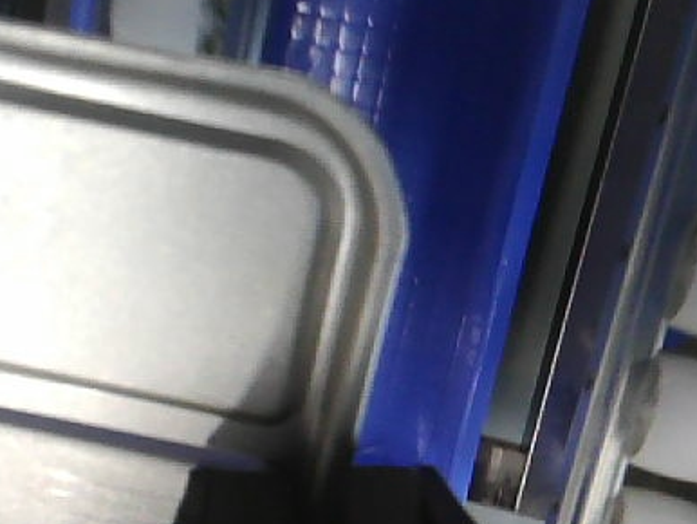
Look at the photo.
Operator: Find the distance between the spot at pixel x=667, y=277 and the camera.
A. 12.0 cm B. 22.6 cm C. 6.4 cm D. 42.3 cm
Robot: B
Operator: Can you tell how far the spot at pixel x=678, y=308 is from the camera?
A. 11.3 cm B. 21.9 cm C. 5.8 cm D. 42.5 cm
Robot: B
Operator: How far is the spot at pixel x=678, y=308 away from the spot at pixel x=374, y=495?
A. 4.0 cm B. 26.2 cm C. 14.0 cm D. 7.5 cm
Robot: C
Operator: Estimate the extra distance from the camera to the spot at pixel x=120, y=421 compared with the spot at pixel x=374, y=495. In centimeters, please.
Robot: 2.1 cm
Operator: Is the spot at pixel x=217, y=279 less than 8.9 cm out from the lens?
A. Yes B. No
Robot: B
